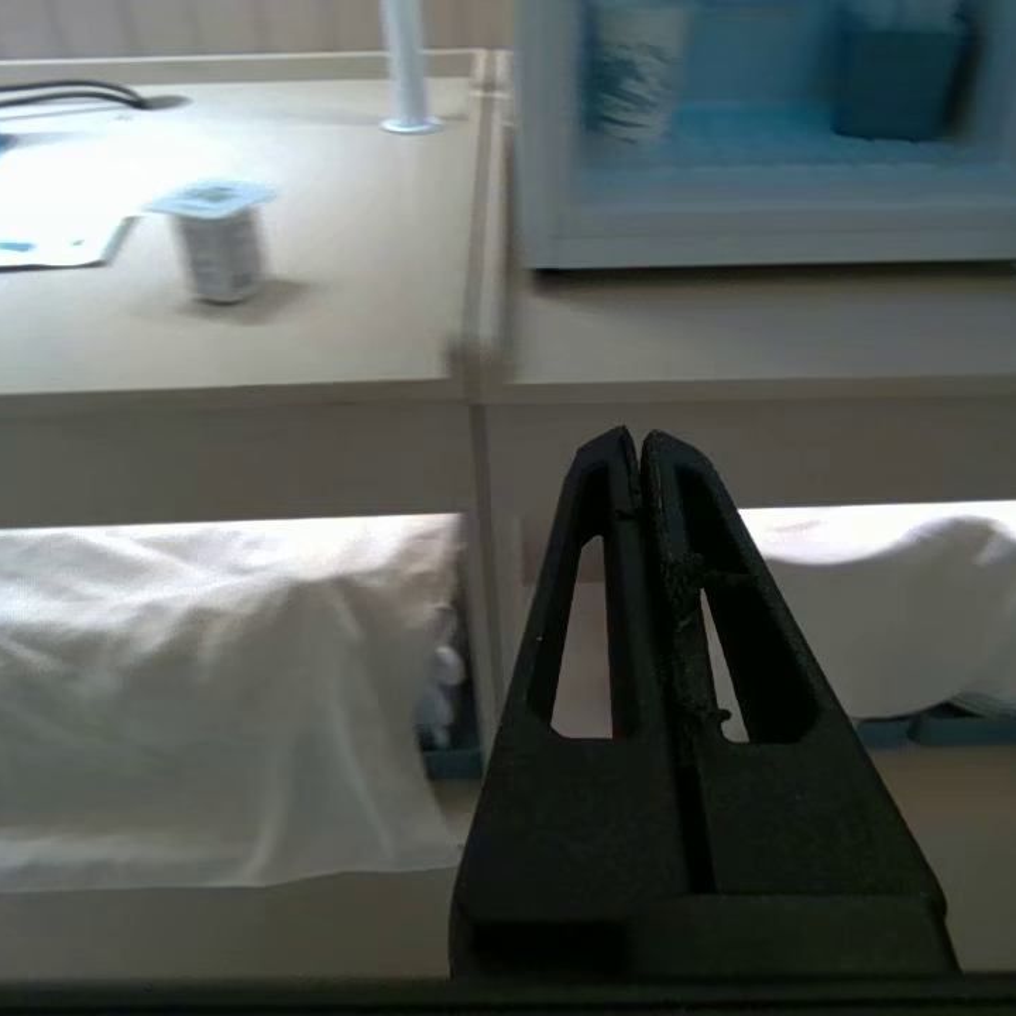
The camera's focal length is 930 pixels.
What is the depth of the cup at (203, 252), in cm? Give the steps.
Real span ≈ 7.5 cm
Opposite edges: (198, 300), (212, 181)
Span in pixels = √((212 - 198)² + (300 - 181)²) = 120 px
Distance = focal length × real span / span in pixels = 930 × 7.5 / 120 = 58.1 cm
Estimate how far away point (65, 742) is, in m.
0.840
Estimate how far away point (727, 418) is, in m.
0.547
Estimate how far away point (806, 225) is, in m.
0.598
